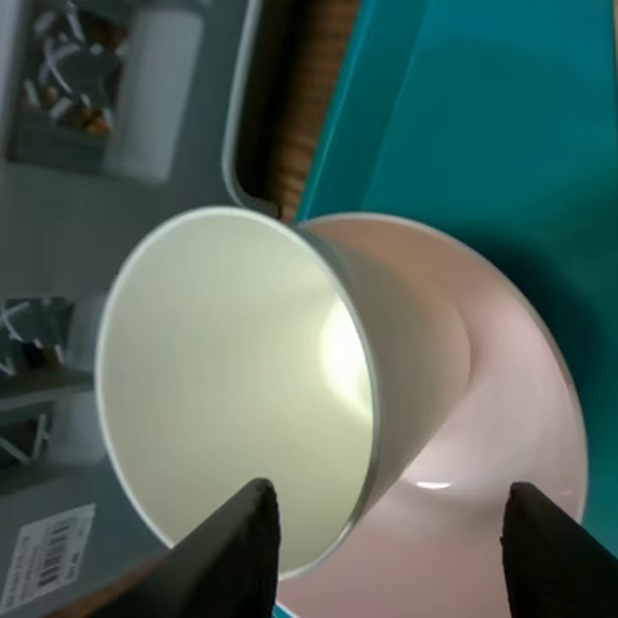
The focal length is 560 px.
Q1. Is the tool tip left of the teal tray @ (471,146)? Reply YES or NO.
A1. YES.

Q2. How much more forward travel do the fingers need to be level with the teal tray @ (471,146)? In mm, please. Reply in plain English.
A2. The remaining forward travel before the fingers are even with the teal tray @ (471,146) is 116 mm.

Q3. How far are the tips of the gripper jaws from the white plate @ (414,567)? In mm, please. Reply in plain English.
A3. The white plate @ (414,567) lies roughly 77 mm from the fingertips.

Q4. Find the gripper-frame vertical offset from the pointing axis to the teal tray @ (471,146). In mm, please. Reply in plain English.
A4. The gripper's vertical error to the teal tray @ (471,146), expressed in its own frame, is 43 mm up.

